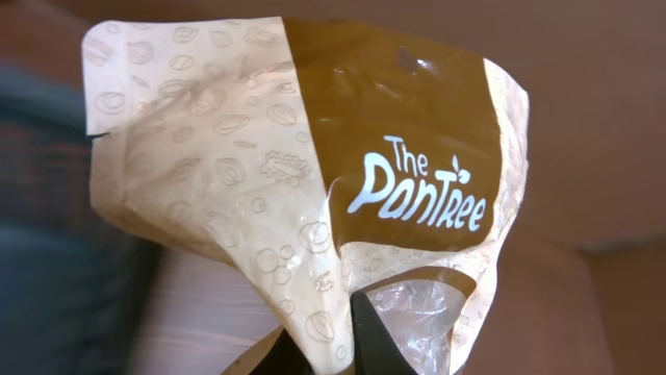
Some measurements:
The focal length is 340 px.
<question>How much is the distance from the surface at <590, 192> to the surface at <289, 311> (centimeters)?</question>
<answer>92.1 cm</answer>
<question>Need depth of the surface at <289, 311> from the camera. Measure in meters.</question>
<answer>0.072 m</answer>
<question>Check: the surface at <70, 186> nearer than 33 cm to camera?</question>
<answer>No</answer>
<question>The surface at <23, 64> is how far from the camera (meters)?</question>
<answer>0.453 m</answer>
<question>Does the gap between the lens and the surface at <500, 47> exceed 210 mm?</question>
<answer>Yes</answer>
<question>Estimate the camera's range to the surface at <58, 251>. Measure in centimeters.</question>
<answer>39.6 cm</answer>
